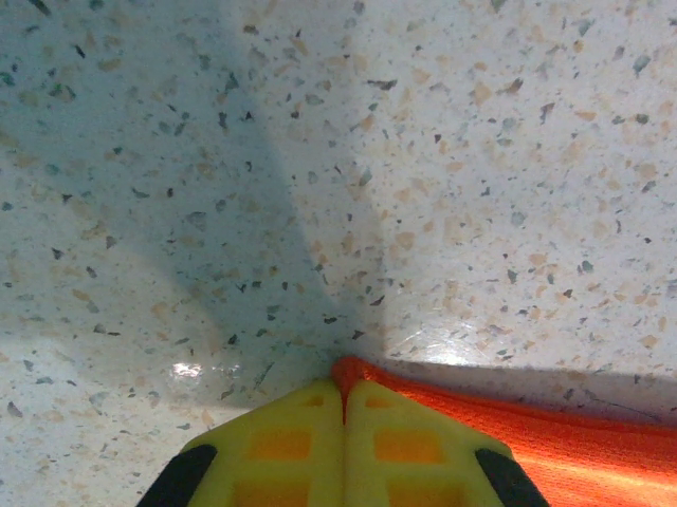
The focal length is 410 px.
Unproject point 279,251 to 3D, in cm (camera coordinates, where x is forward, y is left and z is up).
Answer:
(8.2, 1.2, 0.0)

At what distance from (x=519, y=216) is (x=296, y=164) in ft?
0.15

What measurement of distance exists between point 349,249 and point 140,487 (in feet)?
0.26

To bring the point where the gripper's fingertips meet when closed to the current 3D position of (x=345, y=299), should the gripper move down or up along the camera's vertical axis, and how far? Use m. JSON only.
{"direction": "up", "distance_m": 0.024}

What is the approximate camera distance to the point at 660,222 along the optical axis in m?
0.09

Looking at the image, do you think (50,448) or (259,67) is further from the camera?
(50,448)

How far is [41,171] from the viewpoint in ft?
0.24

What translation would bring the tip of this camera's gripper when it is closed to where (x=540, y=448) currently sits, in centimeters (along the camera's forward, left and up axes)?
(0.4, -4.7, -1.2)

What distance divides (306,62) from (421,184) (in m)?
0.03

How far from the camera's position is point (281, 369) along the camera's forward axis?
3.57 inches

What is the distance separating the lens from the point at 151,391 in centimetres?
9.0

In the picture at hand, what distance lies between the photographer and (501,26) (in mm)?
71

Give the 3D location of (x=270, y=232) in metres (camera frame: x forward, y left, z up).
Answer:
(0.080, 0.013, 0.004)

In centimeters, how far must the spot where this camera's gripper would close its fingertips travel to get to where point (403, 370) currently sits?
1.6

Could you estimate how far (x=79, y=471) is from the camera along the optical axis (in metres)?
0.10

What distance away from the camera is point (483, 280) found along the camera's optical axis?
0.09 m

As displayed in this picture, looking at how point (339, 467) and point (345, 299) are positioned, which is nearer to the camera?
point (339, 467)

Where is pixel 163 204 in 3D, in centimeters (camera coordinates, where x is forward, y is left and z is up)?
(7.6, 3.2, 0.9)

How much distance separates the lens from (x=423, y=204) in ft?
0.27

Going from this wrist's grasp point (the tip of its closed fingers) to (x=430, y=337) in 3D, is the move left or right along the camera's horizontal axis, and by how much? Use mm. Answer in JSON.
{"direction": "right", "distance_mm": 19}

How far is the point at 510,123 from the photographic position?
77 millimetres

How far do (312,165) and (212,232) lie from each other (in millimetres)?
23

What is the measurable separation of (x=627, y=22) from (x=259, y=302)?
8.6cm

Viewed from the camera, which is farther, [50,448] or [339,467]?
[50,448]

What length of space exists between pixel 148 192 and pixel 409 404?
6.2cm
